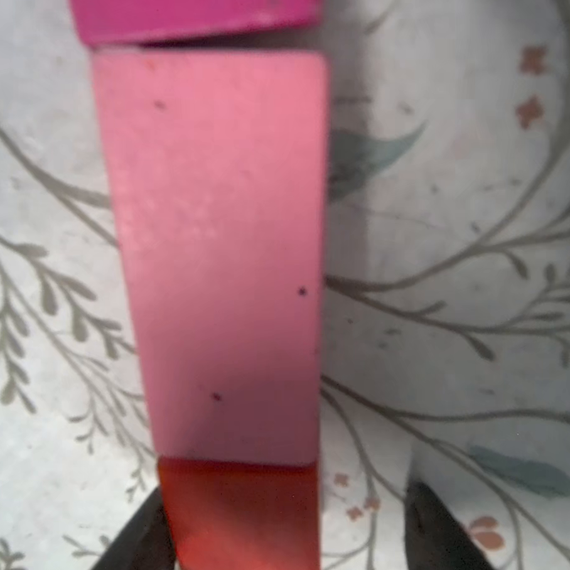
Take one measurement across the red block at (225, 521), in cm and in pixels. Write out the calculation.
Physical span ≈ 2.9 cm
Edges: (167, 519), (319, 525)
Apparent span = √((319 - 167)² + (525 - 519)²) = 152 px
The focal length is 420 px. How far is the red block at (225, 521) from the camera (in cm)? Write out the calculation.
Distance = focal length · physical span / apparent span = 420 · 2.9 / 152 = 8.0 cm
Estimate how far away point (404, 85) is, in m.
0.06
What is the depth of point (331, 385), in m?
0.08
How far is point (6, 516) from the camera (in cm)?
10.6
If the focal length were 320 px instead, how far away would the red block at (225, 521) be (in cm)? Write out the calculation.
Distance = focal length · physical span / apparent span = 320 · 2.9 / 152 = 6.1 cm
